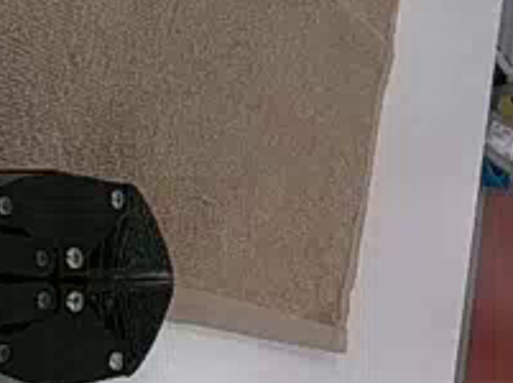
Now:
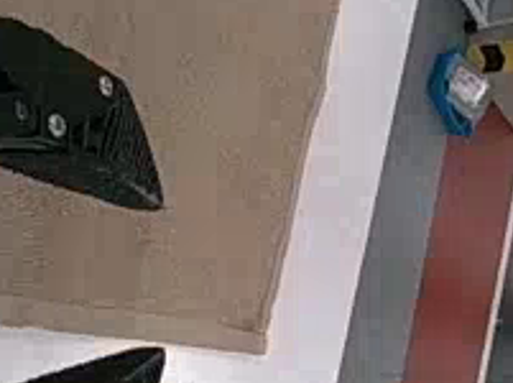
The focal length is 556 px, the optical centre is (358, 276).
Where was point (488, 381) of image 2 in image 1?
out of view
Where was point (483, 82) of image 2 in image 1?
out of view
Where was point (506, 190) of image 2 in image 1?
out of view
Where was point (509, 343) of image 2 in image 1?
out of view
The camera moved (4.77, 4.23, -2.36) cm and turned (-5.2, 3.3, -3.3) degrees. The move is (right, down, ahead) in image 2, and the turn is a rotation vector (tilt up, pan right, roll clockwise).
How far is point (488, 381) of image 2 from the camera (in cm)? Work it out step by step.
Same point in image 1: out of view, so can't triangulate
Depth ≈ 309.4 cm
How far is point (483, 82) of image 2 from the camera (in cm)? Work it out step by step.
Same point in image 1: out of view, so can't triangulate
Depth ≈ 215.5 cm
